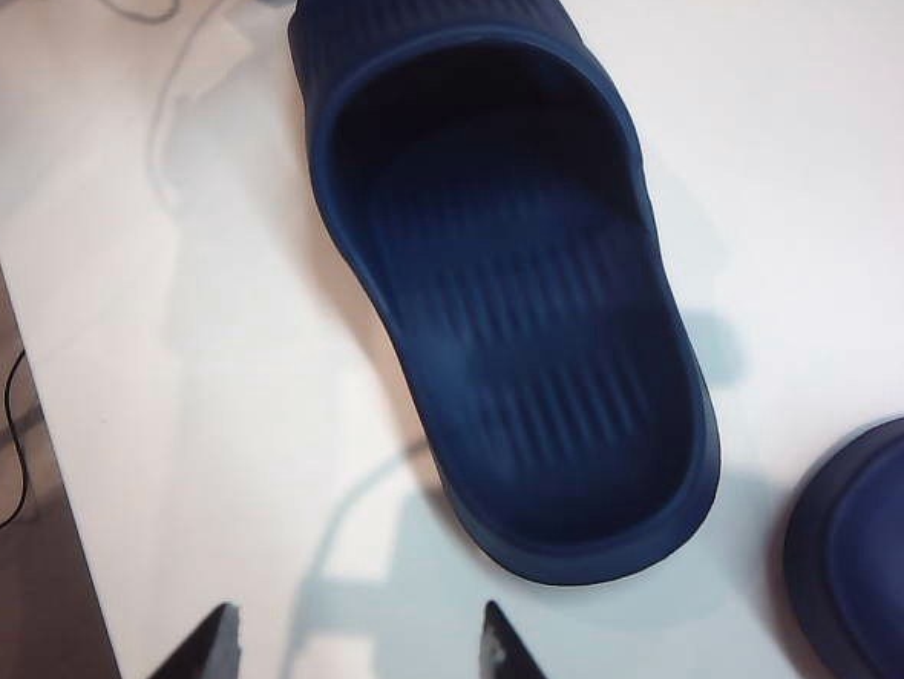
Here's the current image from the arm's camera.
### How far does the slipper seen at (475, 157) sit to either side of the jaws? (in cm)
right: 2.3

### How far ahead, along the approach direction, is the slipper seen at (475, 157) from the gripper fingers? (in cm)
18.9

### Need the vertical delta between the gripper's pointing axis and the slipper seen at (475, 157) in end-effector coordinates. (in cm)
up: 0.9

